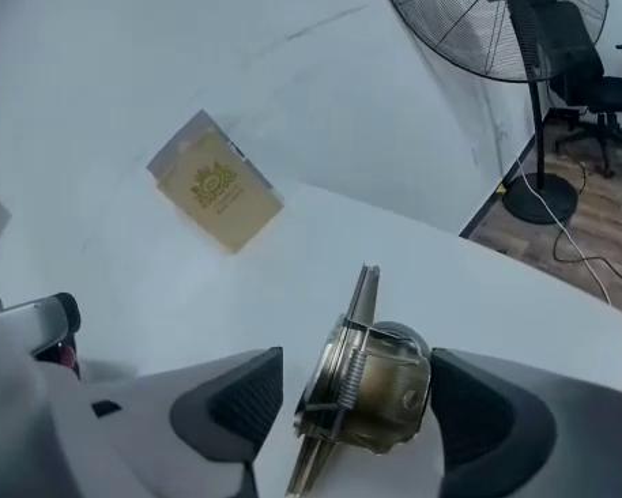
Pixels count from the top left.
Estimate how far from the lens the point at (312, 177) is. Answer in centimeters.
53.9 cm
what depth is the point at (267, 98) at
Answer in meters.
0.437 m
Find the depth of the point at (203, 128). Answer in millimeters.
390 mm
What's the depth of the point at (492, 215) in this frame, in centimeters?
86.0 cm
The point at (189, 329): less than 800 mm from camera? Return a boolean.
True
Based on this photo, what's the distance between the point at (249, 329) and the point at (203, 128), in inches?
16.0 in
